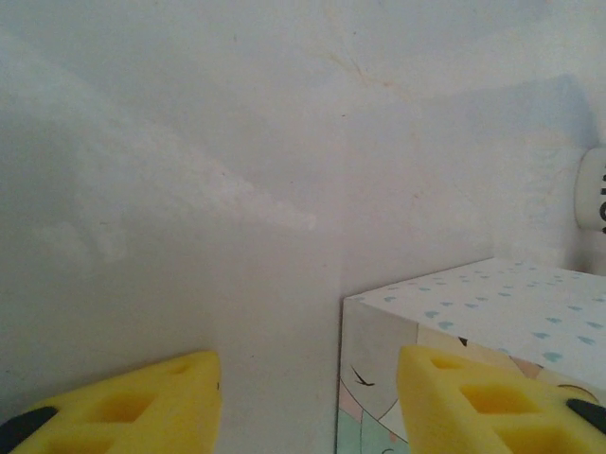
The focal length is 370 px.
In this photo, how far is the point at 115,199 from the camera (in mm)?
68

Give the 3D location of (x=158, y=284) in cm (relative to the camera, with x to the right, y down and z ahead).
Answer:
(-2.9, 1.2, 7.5)

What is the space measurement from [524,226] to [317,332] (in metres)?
0.144

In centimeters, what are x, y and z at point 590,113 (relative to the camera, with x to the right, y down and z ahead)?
(19.0, -7.5, 24.4)

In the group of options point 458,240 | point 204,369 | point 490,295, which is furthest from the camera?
point 458,240

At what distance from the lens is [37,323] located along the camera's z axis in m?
0.063

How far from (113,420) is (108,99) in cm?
5.7

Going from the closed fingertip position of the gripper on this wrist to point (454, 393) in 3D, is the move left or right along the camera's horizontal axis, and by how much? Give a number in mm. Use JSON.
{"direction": "right", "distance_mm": 26}

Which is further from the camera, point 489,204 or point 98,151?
point 489,204

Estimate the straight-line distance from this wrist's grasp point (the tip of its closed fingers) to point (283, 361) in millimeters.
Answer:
9

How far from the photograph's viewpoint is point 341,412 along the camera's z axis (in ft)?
0.385

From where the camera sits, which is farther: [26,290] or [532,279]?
[532,279]

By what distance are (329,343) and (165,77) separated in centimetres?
8.2

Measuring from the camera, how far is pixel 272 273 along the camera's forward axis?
9.2cm

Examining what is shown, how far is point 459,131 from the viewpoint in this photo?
140mm

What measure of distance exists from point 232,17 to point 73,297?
0.064 m

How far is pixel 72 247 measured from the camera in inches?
2.54

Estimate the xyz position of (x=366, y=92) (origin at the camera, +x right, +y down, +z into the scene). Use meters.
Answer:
(0.018, -0.038, 0.106)

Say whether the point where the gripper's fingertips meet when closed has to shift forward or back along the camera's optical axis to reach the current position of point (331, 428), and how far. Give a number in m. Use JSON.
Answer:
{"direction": "forward", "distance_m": 0.024}

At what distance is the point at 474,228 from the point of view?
0.157m

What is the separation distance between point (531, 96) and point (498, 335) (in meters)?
0.141

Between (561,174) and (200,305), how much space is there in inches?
9.14

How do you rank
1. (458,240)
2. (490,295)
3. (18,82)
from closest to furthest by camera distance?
1. (18,82)
2. (490,295)
3. (458,240)

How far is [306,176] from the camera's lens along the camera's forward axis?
96 millimetres

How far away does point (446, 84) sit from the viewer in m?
0.131

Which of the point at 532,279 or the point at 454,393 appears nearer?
the point at 454,393

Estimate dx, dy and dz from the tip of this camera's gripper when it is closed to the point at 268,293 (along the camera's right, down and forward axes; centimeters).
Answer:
(-1.0, -1.8, -0.1)
